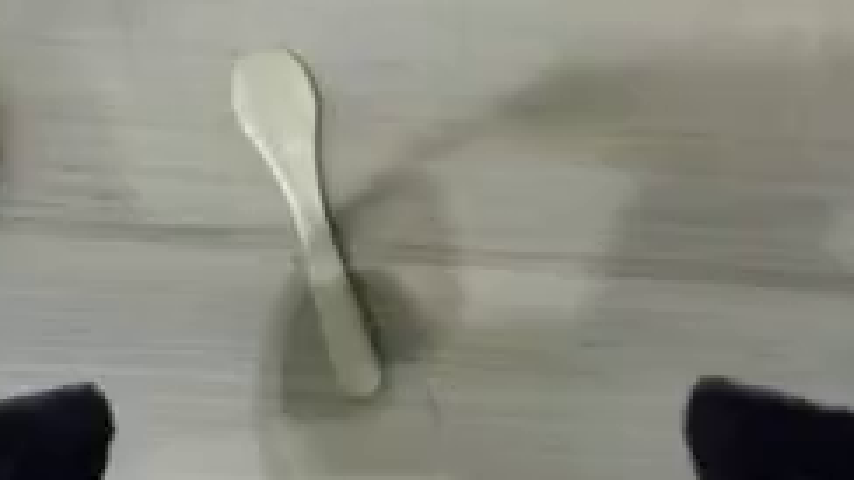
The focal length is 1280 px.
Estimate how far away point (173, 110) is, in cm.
39.6
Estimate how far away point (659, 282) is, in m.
0.394
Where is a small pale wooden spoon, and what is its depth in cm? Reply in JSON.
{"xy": [274, 92], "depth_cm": 39.1}
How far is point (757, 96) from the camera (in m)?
0.386
